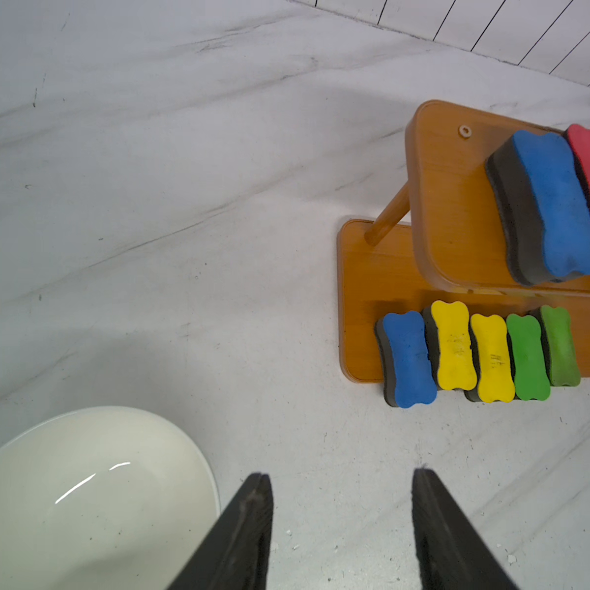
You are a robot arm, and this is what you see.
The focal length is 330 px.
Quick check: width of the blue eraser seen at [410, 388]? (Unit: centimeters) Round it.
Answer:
roughly 4 cm
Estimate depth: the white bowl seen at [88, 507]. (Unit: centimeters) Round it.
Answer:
roughly 21 cm
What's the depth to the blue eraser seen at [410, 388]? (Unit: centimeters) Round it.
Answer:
roughly 25 cm
